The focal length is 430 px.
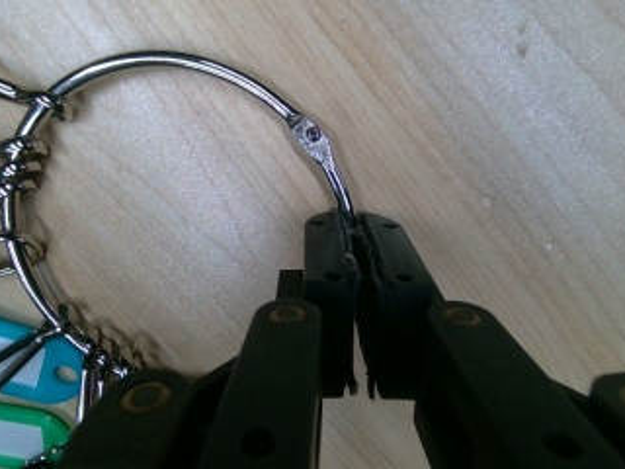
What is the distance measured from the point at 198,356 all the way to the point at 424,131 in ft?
0.285

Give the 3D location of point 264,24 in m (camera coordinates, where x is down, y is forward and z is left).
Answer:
(-0.048, 0.097, 0.011)

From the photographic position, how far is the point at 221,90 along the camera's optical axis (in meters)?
0.101

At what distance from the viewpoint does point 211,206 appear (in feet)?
0.358

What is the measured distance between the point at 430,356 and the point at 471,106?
0.203 ft

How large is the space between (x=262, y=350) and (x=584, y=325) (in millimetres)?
98

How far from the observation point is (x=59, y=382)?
0.356ft

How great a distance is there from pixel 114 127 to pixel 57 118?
0.52 inches

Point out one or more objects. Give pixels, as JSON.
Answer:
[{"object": "large metal key ring", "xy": [194, 65]}]

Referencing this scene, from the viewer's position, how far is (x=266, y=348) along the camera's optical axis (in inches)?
2.41

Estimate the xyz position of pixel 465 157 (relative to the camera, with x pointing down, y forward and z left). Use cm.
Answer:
(-1.9, 10.4, -3.8)

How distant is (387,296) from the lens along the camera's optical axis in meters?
0.071

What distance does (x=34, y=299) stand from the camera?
4.35 inches

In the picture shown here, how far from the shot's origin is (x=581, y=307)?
114 millimetres

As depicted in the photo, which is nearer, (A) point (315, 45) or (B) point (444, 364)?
(B) point (444, 364)

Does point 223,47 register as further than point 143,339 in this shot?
No

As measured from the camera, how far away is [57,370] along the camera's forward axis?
109 millimetres
